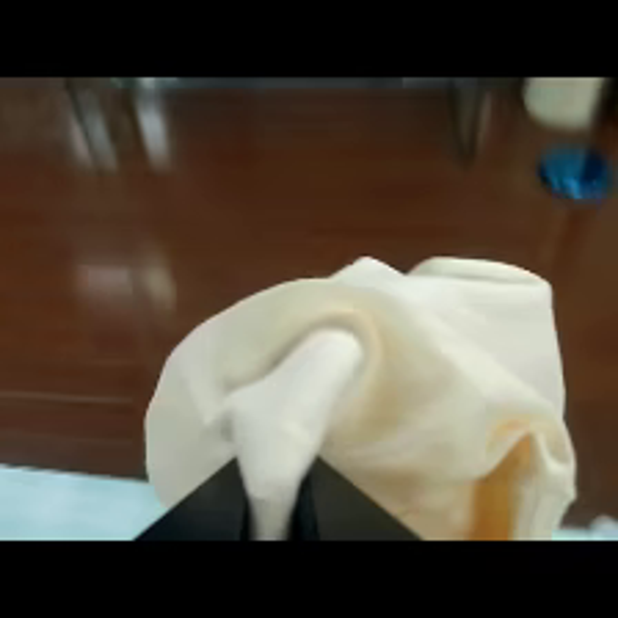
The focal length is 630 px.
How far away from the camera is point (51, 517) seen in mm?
655

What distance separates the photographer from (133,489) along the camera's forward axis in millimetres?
669

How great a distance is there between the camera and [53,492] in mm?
671

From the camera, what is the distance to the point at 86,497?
666 mm

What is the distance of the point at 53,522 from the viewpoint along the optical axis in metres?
0.651
